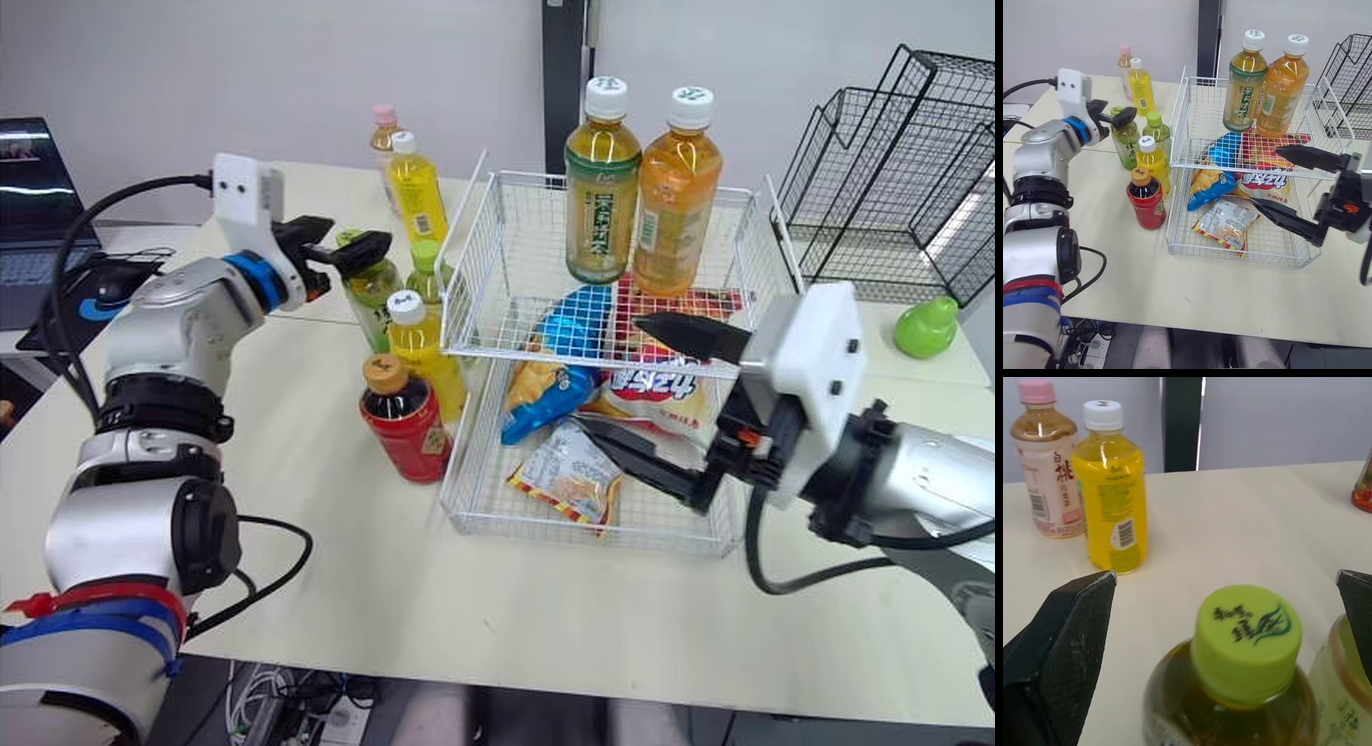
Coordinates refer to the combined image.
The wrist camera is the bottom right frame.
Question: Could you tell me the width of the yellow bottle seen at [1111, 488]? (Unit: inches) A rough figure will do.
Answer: 2

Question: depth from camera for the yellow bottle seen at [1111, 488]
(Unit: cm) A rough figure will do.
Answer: 26

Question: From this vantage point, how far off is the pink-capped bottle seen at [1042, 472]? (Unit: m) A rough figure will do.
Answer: 0.31

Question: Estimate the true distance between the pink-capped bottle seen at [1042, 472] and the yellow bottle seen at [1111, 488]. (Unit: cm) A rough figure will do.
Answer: 9

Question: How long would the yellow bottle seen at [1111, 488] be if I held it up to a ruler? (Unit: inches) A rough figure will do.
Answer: 6

